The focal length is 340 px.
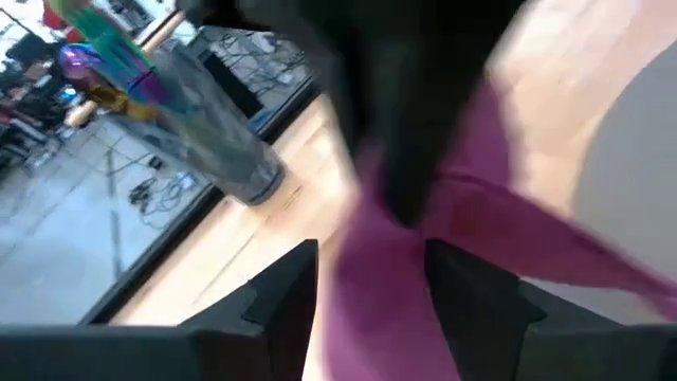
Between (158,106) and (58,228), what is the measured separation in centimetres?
422.4

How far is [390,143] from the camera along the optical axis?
0.094 m

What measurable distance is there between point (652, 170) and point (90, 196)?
432.0cm

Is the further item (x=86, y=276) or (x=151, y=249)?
(x=86, y=276)

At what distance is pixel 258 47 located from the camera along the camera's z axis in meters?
2.554

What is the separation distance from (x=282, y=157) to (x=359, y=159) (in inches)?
11.70

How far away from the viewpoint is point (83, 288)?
7.813 ft

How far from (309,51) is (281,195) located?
255 mm

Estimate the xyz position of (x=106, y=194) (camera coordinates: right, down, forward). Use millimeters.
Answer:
(-2277, -2, 3290)

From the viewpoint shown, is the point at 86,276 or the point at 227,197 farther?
the point at 86,276

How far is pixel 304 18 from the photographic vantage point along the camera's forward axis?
9.6 centimetres

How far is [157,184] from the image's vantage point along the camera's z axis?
2758 mm

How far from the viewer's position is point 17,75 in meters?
3.130

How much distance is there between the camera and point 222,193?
0.416 m

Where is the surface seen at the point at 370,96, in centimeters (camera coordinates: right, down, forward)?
(0.9, -2.9, 10.0)

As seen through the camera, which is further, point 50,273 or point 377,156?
point 50,273

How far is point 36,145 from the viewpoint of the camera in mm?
3600

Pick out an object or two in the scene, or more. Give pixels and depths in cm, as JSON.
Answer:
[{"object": "napkin", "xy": [370, 286], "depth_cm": 11.3}]
